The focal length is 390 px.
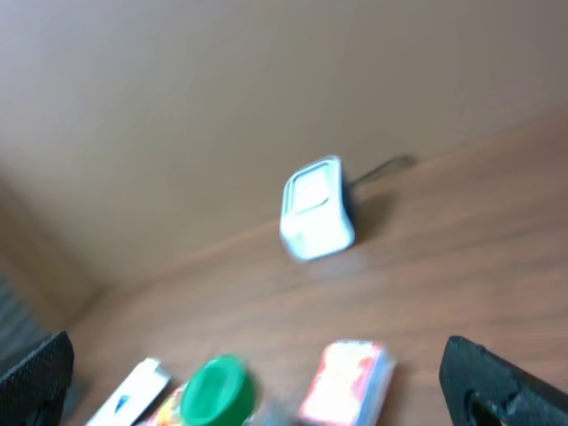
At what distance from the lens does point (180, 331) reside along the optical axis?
1.920 feet

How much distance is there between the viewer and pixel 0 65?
730 mm

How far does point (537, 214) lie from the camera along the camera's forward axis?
0.381m

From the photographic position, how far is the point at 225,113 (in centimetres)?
65.1

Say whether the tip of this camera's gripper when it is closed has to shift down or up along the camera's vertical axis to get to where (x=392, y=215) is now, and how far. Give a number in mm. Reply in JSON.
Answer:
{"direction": "up", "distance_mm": 31}

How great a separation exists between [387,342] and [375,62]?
38.0 cm

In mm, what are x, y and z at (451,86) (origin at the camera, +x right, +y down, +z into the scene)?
(227, -172, 536)

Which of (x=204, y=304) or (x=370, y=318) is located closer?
(x=370, y=318)

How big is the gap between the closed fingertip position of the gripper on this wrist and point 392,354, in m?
0.277

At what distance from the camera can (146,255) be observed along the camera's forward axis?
93.4 cm

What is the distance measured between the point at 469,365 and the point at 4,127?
1034 mm

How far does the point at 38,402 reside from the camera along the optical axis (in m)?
0.078

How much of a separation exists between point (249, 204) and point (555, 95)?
1.631 ft

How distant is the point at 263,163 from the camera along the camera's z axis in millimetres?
689

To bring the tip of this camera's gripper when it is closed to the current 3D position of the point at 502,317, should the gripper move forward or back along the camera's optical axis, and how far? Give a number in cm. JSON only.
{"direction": "forward", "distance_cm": 21.6}

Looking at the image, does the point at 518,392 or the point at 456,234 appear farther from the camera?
the point at 456,234

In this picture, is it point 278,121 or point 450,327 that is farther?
point 278,121

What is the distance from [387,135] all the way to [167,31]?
384 mm

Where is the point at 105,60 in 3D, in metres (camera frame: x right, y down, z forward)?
(-0.317, -0.271, 0.657)

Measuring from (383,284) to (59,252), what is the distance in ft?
3.129

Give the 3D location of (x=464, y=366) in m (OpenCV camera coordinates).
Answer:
(0.040, 0.034, 0.087)

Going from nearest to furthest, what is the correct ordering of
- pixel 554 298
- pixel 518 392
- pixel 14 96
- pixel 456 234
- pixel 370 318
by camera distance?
pixel 518 392 → pixel 554 298 → pixel 370 318 → pixel 456 234 → pixel 14 96

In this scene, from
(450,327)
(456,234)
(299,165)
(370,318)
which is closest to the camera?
(450,327)

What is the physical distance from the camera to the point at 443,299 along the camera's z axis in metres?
0.358

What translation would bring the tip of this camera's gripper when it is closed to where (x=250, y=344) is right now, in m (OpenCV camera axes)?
(-0.034, 0.124, 0.365)

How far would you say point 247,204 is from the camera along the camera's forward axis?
29.58 inches

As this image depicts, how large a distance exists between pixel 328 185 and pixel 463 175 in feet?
0.563
